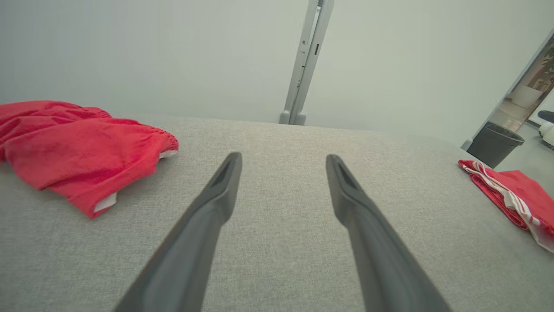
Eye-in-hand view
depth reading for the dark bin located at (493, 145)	108.1 cm
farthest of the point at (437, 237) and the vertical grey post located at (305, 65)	The vertical grey post located at (305, 65)
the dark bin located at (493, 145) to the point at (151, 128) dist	155.9 cm
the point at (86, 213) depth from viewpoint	20.1 cm
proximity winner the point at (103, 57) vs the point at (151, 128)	The point at (151, 128)
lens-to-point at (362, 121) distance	96.5 cm
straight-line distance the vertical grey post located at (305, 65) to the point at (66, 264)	78.0 cm
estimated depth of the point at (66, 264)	17.6 cm
